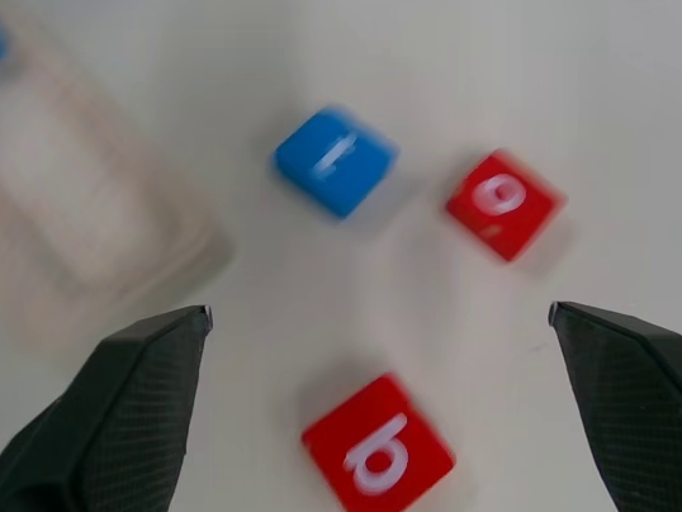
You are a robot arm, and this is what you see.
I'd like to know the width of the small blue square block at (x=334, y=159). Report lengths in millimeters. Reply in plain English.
To grasp the small blue square block at (x=334, y=159), the gripper must open about 33 mm.
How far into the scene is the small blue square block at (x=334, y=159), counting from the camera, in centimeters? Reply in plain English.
The small blue square block at (x=334, y=159) sits 17.2 cm from the camera.
